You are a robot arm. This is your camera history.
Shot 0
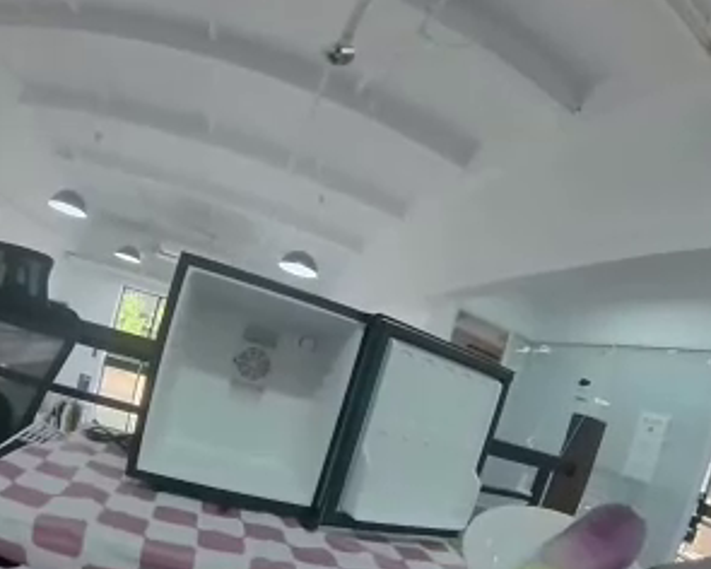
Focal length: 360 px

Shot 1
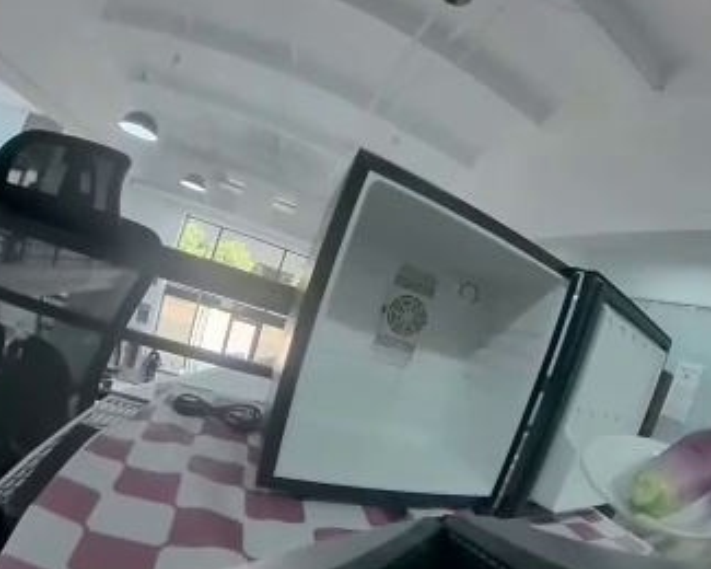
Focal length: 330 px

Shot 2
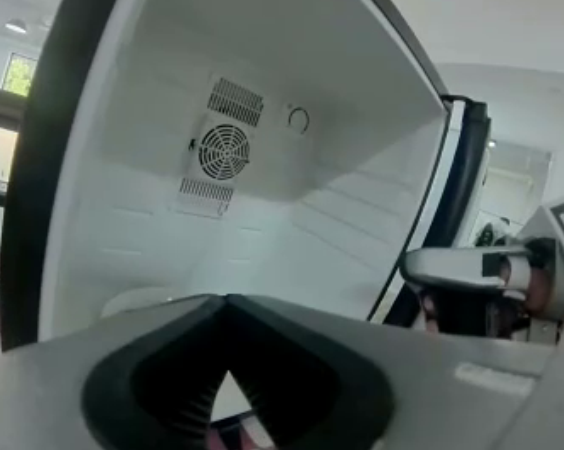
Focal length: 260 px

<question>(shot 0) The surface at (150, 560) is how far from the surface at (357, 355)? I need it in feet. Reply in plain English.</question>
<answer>Estimated: 1.9 ft.</answer>
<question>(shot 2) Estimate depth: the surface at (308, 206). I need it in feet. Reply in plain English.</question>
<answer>Roughly 1.6 ft.</answer>
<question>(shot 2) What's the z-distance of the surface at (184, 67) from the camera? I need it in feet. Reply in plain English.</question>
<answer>Somewhere near 0.9 ft.</answer>
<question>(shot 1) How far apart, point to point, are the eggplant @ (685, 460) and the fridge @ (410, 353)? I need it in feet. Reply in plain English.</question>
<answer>It's about 1.9 ft.</answer>
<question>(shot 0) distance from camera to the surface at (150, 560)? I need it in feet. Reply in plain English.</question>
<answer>1.3 ft, roughly.</answer>
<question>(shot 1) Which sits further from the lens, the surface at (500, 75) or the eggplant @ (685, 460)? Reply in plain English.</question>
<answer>the surface at (500, 75)</answer>
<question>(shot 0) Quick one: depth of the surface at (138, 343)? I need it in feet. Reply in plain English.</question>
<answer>Looks like 3.5 ft.</answer>
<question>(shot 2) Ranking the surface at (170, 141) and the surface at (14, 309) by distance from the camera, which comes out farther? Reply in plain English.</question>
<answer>The surface at (170, 141) sits farther back.</answer>
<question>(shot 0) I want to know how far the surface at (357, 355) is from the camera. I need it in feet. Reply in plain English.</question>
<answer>Somewhere near 2.6 ft.</answer>
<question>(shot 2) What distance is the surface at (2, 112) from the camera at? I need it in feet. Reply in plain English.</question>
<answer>It's about 0.9 ft away.</answer>
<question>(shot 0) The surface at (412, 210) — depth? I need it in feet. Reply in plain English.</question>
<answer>Looks like 16.3 ft.</answer>
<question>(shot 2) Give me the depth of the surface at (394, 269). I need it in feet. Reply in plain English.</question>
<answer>1.2 ft from the camera.</answer>
